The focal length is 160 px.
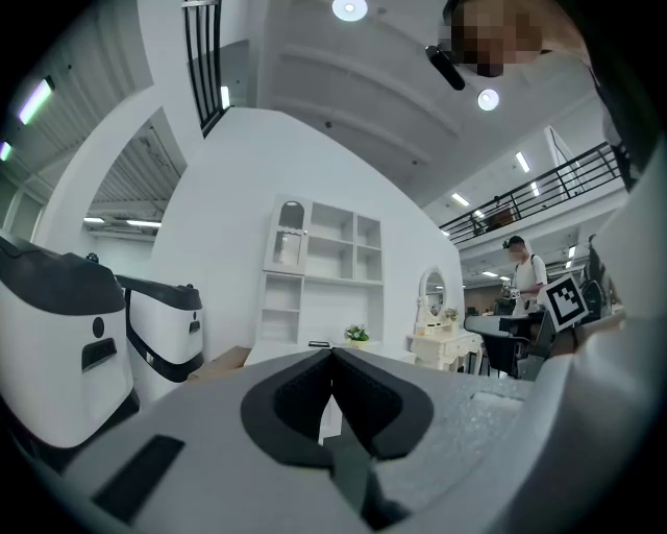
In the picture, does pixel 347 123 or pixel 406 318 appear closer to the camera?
pixel 406 318

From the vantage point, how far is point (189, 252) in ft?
3.649

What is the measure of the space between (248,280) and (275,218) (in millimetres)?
565

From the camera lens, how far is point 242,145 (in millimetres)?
1480

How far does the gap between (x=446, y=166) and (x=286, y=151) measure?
5.184 m

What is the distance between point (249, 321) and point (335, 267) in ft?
2.967

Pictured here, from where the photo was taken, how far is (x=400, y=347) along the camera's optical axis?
1.559 m

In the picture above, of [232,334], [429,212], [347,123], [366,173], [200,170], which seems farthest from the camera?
[429,212]

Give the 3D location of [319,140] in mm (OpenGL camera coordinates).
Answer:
(-195, 1825, -1878)

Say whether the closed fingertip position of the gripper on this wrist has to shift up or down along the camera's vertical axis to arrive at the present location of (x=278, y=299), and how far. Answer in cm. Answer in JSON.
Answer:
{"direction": "down", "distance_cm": 21.8}

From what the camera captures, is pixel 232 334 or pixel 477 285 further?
pixel 477 285

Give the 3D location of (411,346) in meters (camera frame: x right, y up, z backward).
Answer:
(0.880, -0.889, -1.562)

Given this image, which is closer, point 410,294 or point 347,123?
point 410,294

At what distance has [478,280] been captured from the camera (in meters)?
4.619

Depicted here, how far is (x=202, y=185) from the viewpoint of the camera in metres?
1.253

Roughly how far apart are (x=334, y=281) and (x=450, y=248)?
89.49 inches

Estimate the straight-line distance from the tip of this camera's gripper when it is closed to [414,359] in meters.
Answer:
1.109

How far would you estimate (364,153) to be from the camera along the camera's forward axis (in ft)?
13.613

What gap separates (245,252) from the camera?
4.196 feet

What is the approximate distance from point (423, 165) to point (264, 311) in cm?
646.0

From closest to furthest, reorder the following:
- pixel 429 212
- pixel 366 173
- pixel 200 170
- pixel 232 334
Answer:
pixel 232 334
pixel 200 170
pixel 366 173
pixel 429 212

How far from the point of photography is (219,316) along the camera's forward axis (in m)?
1.099

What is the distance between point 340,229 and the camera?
5.341 feet

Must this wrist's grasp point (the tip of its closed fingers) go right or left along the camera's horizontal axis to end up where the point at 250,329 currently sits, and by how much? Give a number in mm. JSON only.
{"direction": "left", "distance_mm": 684}

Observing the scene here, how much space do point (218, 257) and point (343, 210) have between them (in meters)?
1.197

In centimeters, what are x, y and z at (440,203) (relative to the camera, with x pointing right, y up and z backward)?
(368.9, 221.4, -459.0)

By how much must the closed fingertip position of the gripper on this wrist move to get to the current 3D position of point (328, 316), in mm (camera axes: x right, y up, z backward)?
(-47, -387, -1280)
